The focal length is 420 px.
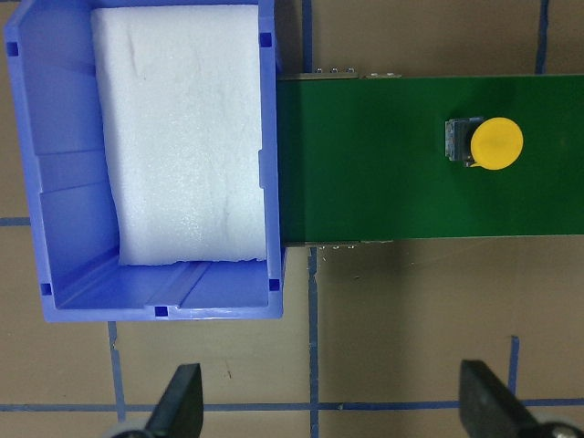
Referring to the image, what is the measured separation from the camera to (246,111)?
1.384 feet

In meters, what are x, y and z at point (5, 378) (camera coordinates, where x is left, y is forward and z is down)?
(0.360, 0.524, 0.196)

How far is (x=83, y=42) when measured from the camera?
1.319ft

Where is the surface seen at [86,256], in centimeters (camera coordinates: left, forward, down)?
(19.8, 40.2, 3.4)

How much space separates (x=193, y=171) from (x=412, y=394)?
37.3cm

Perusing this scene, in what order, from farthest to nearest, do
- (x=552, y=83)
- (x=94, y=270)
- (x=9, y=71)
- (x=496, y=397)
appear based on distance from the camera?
(x=94, y=270)
(x=552, y=83)
(x=9, y=71)
(x=496, y=397)

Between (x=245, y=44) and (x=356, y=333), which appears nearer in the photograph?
(x=245, y=44)

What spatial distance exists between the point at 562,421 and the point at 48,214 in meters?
0.618

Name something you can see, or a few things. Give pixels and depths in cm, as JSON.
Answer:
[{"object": "yellow button", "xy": [494, 144], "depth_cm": 33.2}]

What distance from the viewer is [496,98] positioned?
38.3 centimetres

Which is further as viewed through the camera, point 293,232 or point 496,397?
point 293,232

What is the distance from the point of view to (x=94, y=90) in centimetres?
41.8

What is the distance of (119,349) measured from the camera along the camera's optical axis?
0.513 metres

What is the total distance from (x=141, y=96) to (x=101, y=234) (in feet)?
0.473

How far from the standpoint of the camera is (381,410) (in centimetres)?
52.3

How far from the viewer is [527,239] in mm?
480

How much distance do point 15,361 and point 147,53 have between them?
0.406 metres

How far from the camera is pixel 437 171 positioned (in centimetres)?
39.5
